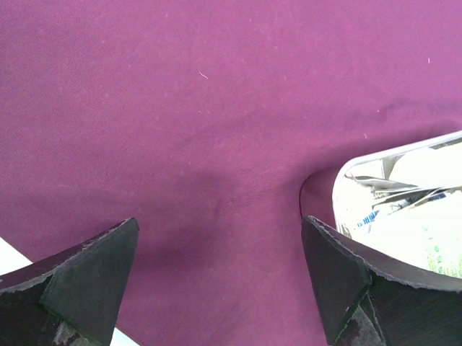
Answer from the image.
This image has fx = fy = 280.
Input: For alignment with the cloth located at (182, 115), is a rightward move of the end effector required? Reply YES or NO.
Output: NO
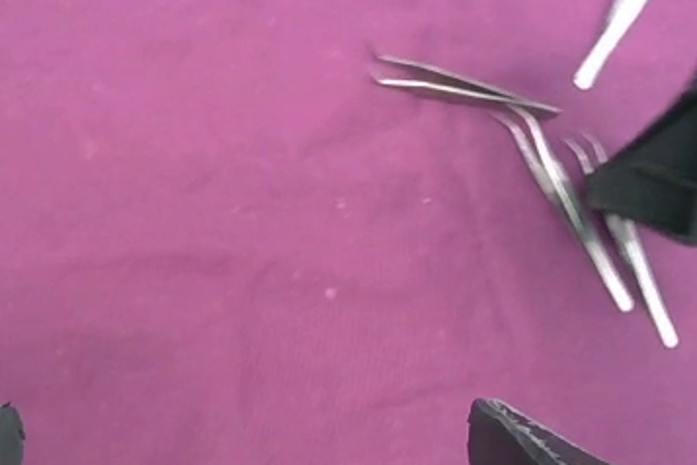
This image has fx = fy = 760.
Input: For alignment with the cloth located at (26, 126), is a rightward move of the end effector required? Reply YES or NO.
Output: NO
